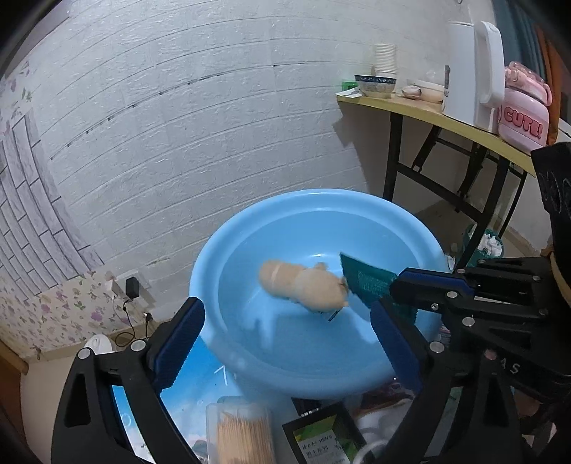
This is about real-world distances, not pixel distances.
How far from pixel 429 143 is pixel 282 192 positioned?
0.517m

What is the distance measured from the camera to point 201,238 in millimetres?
668

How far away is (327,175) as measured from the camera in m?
0.727

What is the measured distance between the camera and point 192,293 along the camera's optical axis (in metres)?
0.183

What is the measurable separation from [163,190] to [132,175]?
0.338 ft

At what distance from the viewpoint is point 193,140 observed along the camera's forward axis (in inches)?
19.28

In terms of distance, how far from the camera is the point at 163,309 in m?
0.771

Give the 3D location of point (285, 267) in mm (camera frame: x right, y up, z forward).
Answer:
(-2, -32, 243)

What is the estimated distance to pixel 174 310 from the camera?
0.795 m

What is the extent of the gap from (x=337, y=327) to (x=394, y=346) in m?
0.165

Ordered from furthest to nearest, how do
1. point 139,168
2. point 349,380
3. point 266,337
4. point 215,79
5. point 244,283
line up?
point 139,168, point 215,79, point 244,283, point 266,337, point 349,380

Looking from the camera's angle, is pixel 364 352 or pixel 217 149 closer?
pixel 364 352

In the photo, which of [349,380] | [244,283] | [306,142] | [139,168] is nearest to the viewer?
[349,380]

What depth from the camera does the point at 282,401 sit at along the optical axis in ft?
0.587

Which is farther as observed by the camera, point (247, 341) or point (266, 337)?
point (266, 337)

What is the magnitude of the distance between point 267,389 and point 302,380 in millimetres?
24

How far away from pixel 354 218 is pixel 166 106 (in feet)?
1.644

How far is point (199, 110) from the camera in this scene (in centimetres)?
44.9

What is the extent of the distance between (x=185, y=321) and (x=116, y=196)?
1.953ft

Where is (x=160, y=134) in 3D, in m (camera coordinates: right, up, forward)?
(-0.319, 0.264, 0.440)

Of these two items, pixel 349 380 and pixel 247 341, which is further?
pixel 247 341

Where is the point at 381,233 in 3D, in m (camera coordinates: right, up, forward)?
(0.121, 0.007, 0.262)

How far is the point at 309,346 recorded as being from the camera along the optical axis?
220 mm
